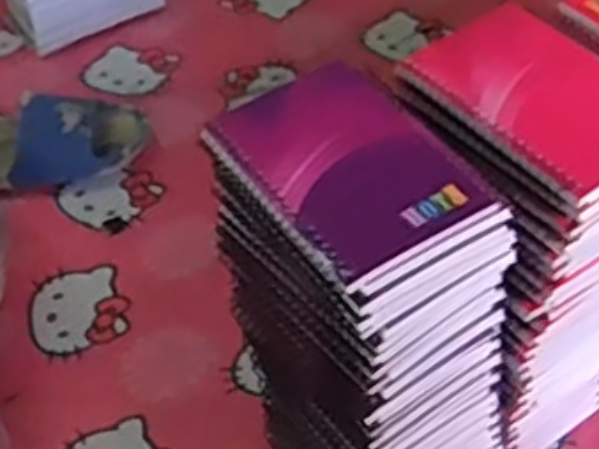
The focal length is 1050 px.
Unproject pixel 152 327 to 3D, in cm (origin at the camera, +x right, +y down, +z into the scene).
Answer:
(-10.9, 7.9, 80.1)

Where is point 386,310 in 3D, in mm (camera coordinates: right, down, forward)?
(39, 39, 470)

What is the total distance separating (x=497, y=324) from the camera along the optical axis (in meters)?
0.545

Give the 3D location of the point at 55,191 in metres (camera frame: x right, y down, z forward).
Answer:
(-0.203, -0.026, 0.911)

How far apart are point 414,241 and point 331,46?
0.590 m

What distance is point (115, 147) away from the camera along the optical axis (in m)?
0.928

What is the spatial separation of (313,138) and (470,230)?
0.309 feet

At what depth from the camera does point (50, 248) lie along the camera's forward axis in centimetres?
87.2

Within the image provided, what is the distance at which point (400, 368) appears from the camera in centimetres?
51.0

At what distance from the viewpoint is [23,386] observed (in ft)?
2.549

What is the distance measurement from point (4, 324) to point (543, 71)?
1.574ft

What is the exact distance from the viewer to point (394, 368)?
50.8cm

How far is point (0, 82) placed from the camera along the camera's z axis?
105.5cm

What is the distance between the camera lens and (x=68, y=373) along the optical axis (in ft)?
2.568

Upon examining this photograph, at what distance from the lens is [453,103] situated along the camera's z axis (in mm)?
525

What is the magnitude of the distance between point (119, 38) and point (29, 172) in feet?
0.730
